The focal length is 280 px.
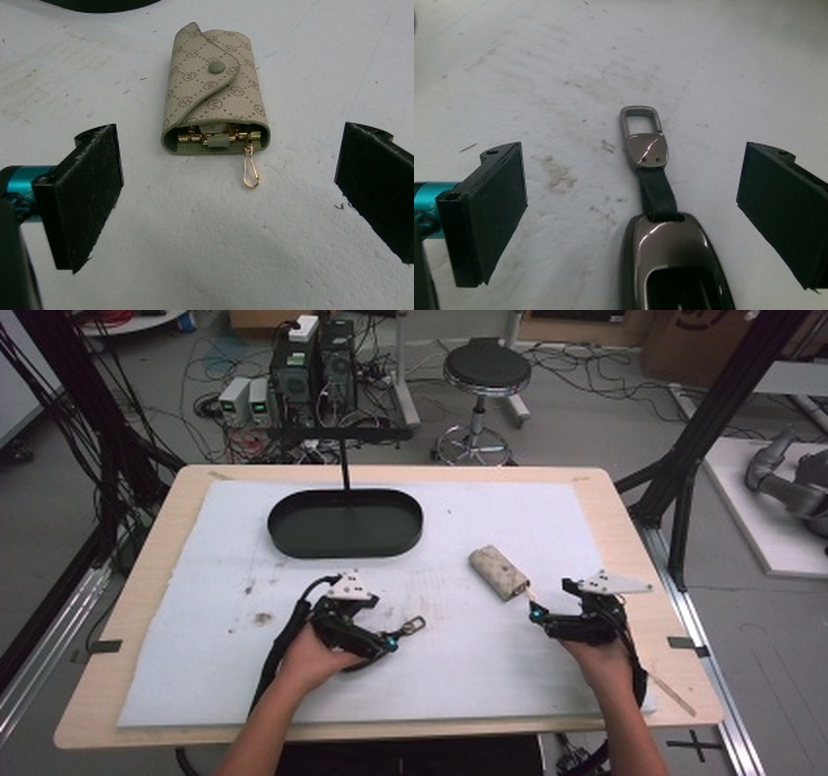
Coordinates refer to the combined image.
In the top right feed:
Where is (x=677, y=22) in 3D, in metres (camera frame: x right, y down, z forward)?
(0.044, -0.105, 0.225)

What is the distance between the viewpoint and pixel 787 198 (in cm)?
8.1

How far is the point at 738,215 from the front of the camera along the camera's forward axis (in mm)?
140

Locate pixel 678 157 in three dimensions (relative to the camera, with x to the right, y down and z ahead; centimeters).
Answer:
(3.1, 0.2, 15.3)

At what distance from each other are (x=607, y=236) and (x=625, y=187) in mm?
26

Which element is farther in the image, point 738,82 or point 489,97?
point 738,82

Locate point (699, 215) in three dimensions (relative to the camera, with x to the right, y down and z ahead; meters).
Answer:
(0.037, 0.029, 0.137)

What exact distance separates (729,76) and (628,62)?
7.1 centimetres

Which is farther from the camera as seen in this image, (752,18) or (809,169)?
(752,18)

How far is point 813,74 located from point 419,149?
261mm

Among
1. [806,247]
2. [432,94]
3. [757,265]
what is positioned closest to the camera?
[806,247]

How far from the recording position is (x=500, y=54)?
0.17 m

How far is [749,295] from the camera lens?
121 mm

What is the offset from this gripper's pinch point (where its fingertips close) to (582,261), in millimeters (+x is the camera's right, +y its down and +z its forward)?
(-20, 37, 3)

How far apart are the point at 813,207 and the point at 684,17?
0.20 m

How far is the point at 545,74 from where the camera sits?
17.2 cm

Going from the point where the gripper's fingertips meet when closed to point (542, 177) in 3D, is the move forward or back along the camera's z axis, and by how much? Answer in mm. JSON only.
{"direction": "forward", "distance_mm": 21}

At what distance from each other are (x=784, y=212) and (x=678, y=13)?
0.659ft

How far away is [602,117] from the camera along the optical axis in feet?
0.53

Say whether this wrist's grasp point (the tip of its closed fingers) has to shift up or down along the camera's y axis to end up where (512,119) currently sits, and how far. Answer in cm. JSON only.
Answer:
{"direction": "up", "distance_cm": 2.7}

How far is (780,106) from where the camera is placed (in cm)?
18.9

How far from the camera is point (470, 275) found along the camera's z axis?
0.225 ft

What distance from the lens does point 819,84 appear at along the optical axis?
208 mm

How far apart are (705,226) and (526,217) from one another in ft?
0.27

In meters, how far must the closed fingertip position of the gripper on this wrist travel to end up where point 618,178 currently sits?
0.03

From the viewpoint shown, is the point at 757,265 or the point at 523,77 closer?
the point at 757,265

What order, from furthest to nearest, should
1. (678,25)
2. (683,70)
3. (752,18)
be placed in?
(752,18), (678,25), (683,70)
